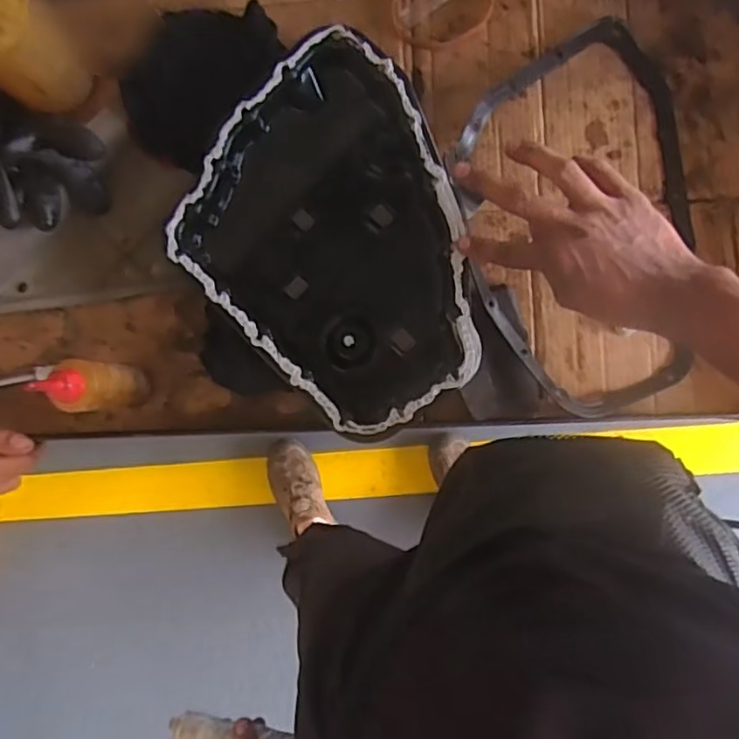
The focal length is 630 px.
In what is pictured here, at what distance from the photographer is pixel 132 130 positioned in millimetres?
624

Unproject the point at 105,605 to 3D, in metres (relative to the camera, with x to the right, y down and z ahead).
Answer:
(-0.593, 0.530, 1.406)

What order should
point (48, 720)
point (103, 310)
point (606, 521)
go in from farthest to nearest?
point (48, 720) → point (103, 310) → point (606, 521)

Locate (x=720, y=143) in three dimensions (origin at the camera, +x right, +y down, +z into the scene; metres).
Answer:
(0.318, -0.205, 0.568)

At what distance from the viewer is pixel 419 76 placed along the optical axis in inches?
23.89

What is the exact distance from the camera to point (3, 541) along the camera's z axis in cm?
144.7

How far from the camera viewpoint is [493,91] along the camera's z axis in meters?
0.586

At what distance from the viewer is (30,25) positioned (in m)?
0.545

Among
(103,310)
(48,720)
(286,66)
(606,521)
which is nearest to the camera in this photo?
(606,521)

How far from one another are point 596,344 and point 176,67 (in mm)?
482

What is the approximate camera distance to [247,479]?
139.8 cm

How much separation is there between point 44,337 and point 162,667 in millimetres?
1042

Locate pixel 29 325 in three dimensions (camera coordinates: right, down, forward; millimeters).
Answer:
(-344, -45, 633)

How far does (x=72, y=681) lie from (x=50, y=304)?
1120 mm

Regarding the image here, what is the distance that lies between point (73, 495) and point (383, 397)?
1.109 meters

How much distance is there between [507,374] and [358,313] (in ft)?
0.478

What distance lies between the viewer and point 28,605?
56.30 inches

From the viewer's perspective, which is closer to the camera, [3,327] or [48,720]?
[3,327]

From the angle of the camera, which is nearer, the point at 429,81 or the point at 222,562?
the point at 429,81

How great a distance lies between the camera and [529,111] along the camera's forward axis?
58.5 centimetres

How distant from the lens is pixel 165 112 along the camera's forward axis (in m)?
0.622

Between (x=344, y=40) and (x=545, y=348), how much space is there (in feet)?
1.076

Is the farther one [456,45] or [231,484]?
[231,484]
